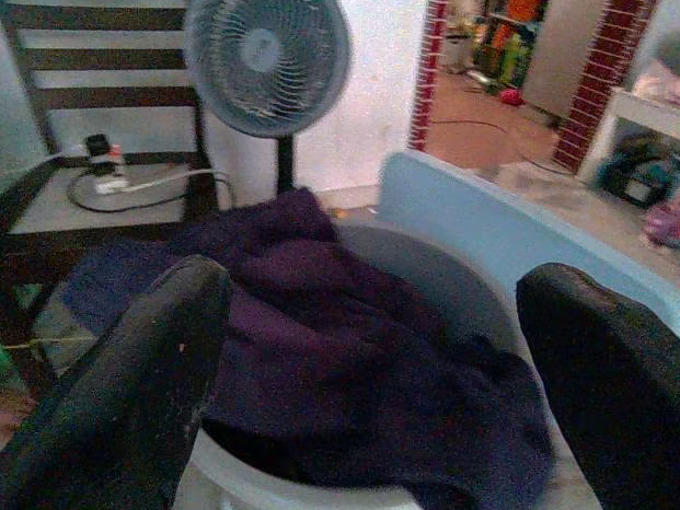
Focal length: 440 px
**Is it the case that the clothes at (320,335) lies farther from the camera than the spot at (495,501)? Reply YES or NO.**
YES

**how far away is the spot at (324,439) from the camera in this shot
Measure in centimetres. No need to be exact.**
about 34 cm

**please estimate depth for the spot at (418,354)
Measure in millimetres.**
about 415 mm

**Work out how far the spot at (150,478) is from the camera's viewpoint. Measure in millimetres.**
about 66 mm

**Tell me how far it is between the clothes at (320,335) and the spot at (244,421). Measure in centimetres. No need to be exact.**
about 10 cm

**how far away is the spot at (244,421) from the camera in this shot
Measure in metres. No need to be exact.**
about 0.32 m

